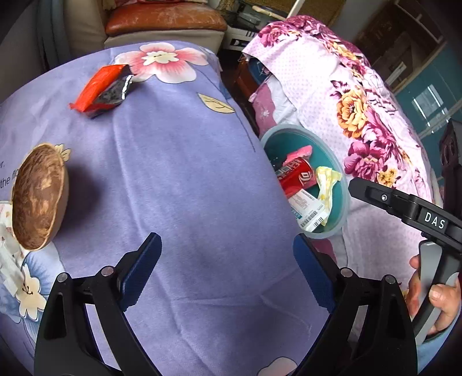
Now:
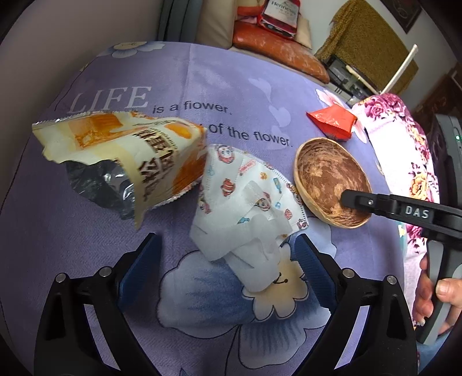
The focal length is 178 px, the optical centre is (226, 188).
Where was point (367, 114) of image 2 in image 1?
[265, 44]
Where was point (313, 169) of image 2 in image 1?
[43, 181]
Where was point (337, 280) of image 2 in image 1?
on the gripper
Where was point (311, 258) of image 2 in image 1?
on the gripper
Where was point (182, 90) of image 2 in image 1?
out of view
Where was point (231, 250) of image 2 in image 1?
out of view
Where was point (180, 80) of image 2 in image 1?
out of view
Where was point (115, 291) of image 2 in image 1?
on the gripper
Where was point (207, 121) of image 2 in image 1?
out of view
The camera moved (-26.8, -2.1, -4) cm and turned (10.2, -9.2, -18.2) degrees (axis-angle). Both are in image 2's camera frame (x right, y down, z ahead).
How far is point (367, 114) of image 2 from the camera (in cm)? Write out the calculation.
In image 1: (265, 44)
Lens distortion: too large to triangulate
Estimated depth ≈ 54.4 cm
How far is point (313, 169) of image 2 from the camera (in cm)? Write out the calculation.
In image 1: (43, 181)
Lens distortion: too large to triangulate
Estimated depth ≈ 18.7 cm
